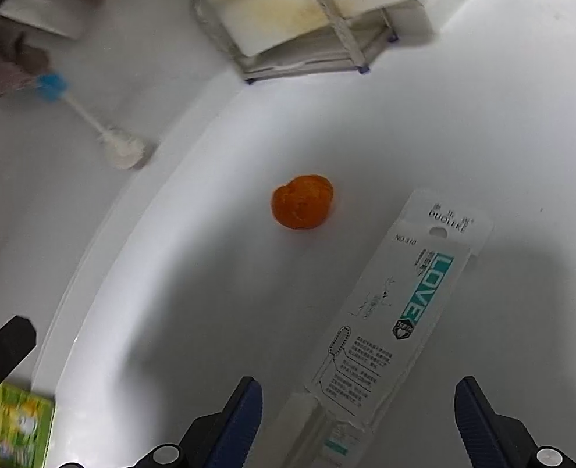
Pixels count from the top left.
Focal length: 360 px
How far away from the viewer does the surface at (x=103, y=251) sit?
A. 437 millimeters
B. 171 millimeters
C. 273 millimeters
A. 437 millimeters

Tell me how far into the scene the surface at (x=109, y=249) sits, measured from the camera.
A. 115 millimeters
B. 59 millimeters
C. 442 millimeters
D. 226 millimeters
C. 442 millimeters

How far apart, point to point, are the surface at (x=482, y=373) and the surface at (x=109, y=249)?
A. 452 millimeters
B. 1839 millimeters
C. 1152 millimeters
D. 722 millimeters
A. 452 millimeters

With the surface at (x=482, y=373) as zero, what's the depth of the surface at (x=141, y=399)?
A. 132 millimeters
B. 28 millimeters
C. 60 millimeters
A. 132 millimeters

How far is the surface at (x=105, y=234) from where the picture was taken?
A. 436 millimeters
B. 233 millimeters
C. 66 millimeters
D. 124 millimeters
A. 436 millimeters

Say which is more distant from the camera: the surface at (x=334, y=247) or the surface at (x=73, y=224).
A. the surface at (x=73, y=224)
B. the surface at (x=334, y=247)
A. the surface at (x=73, y=224)

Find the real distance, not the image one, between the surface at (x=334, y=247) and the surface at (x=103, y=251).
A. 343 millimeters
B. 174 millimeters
A. 343 millimeters

